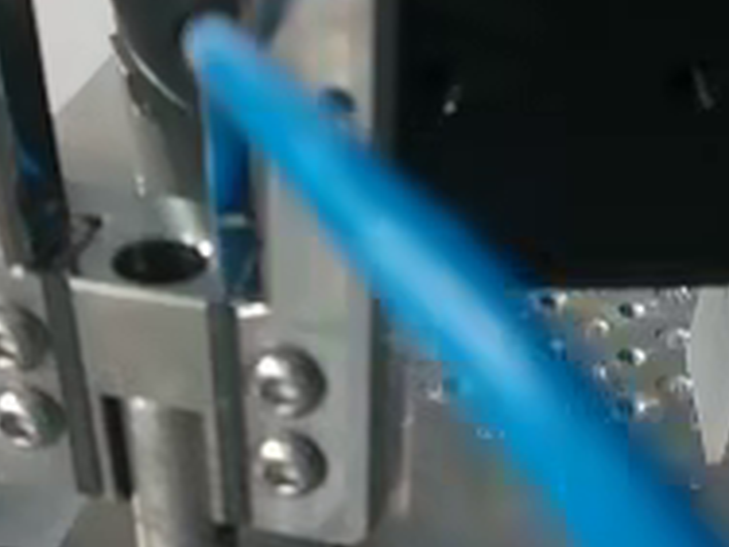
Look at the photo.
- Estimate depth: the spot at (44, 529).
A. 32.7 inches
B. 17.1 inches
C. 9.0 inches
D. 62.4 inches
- C. 9.0 inches
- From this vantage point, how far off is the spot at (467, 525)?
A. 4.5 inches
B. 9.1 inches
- B. 9.1 inches
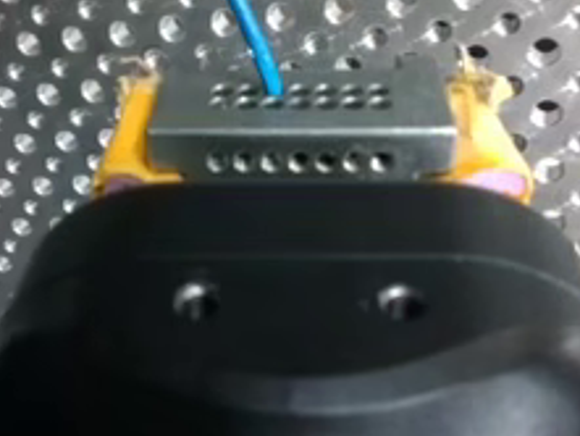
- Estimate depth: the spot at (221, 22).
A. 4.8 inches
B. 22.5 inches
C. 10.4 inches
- C. 10.4 inches
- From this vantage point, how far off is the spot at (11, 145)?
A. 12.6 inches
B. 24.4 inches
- A. 12.6 inches
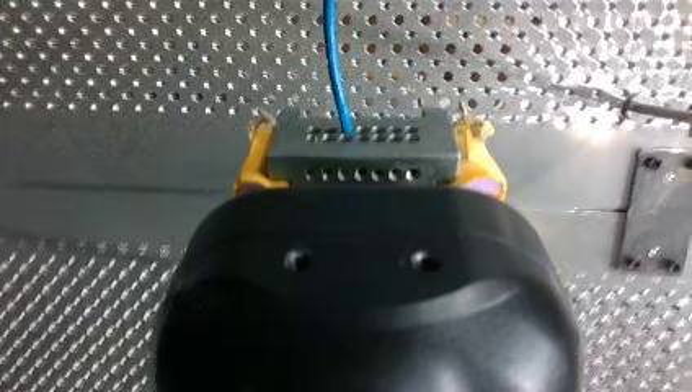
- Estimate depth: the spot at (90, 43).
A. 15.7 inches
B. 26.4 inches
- A. 15.7 inches
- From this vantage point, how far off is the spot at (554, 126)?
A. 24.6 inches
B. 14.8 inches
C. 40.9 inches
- B. 14.8 inches
